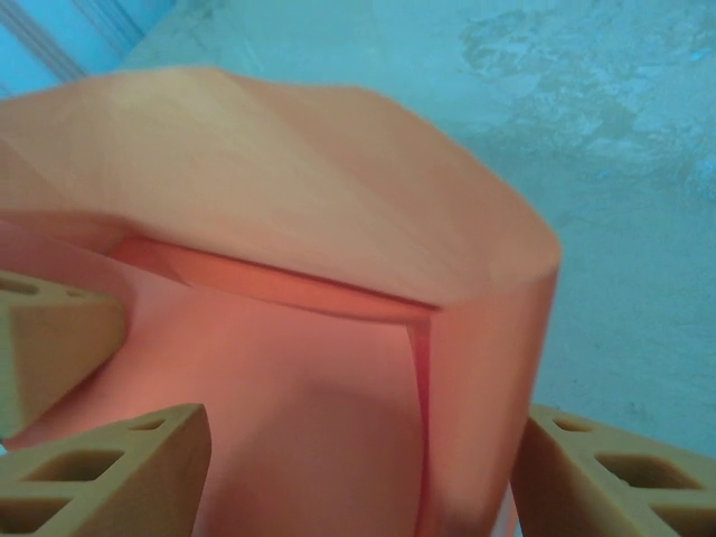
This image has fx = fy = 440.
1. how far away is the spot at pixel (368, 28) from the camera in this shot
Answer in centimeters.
Approximately 44 centimeters
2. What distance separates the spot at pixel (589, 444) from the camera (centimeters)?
Approximately 7 centimeters
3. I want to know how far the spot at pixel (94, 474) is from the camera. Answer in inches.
Approximately 3 inches
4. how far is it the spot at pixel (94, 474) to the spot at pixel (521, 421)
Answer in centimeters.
Approximately 8 centimeters
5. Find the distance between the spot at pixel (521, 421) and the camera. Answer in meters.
Approximately 0.09 meters
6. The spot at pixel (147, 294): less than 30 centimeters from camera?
Yep
